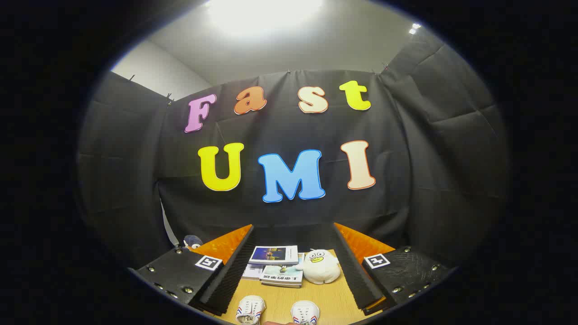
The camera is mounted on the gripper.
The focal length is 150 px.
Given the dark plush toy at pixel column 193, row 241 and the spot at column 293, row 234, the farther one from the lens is the spot at column 293, row 234.
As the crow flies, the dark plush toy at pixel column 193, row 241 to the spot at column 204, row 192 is 43.5 centimeters.
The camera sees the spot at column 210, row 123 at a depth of 94.0 centimeters.
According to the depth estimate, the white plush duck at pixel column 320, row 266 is 43.4 centimeters from the camera.
